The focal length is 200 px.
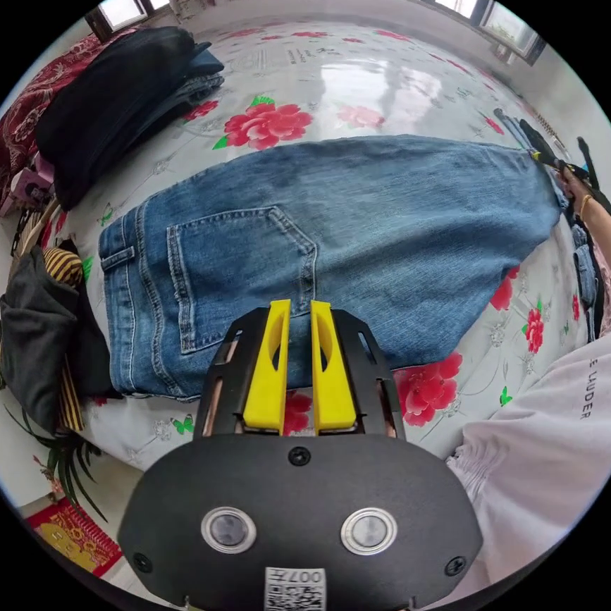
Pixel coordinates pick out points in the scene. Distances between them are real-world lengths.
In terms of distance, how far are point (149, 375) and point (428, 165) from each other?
419mm

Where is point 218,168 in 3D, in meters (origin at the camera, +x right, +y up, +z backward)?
(-0.102, 0.159, -0.185)

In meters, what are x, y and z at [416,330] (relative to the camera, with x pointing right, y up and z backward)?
(0.097, -0.022, -0.156)

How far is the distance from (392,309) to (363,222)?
0.092 m

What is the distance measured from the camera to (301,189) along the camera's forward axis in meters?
0.196

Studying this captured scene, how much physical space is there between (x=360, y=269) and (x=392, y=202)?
9.3 centimetres

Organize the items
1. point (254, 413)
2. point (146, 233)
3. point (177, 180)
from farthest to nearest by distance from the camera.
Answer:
point (177, 180), point (146, 233), point (254, 413)

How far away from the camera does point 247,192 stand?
7.40 inches

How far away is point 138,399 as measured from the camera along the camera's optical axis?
201 mm

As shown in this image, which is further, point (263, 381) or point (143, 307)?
point (143, 307)

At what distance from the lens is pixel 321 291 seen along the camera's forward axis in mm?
185

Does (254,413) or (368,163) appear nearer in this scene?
(254,413)

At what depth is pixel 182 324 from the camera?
168 mm

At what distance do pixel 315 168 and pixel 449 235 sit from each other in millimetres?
168

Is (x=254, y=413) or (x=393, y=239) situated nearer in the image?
(x=254, y=413)

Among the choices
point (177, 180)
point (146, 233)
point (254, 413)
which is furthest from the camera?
point (177, 180)

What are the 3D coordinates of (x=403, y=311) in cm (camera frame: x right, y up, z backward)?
(8.8, -0.6, -16.5)

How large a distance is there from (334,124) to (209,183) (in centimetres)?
21.8

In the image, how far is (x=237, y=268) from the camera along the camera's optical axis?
185 millimetres

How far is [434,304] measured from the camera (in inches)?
6.41

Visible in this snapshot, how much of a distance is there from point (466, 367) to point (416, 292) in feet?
0.453

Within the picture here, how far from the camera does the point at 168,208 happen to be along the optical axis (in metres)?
0.177

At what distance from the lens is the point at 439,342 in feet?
0.489
